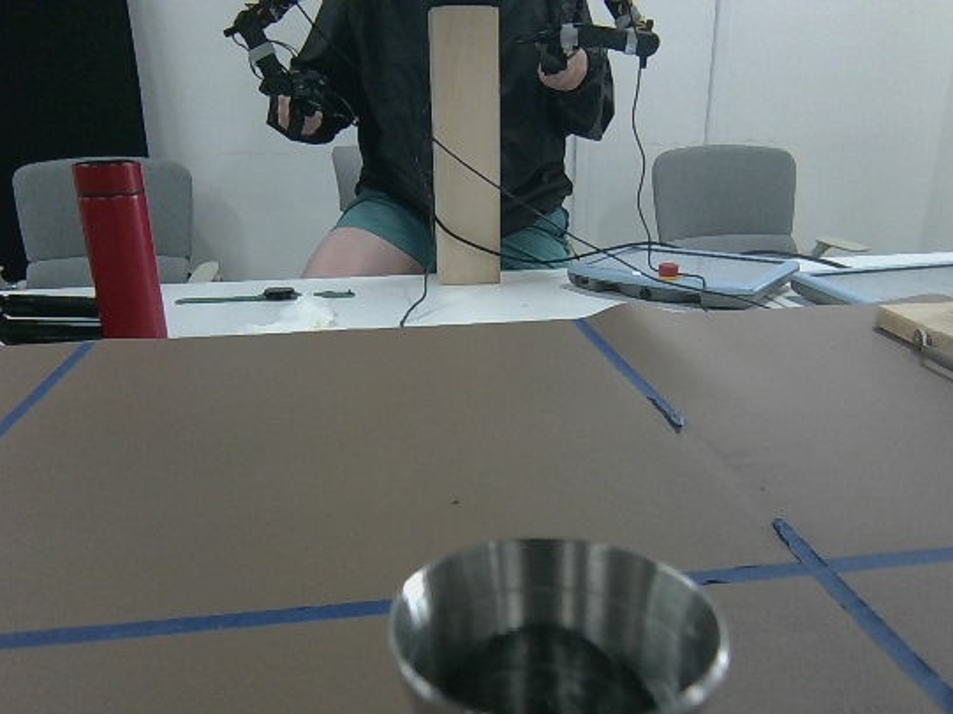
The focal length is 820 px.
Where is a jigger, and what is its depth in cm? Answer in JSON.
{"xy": [561, 661], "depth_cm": 17.5}
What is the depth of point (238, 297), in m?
1.219
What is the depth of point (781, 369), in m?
0.580
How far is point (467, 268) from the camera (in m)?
1.284
